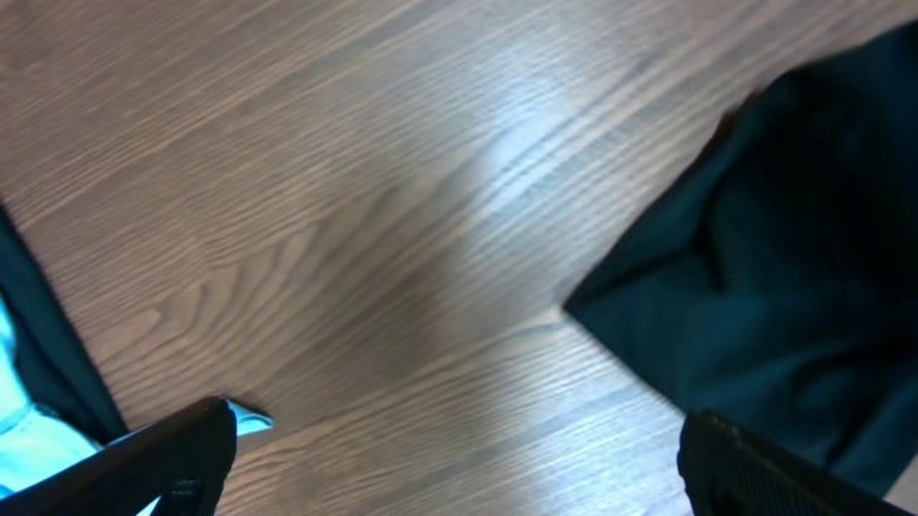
Prompt: How much does the wrist need to advance for the fingertips to be even with the light blue garment near (43, 446)? Answer in a sentence.
Response: It's 14.9 centimetres.

Prompt: Looking at this frame, should the TCP go left to align with the light blue garment near (43, 446)? (yes/no)
Response: yes

Prompt: Need the vertical delta between the gripper's pointing axis and the light blue garment near (43, 446) in gripper coordinates. Tell me briefly.
Response: A correction of 17.5 centimetres down.

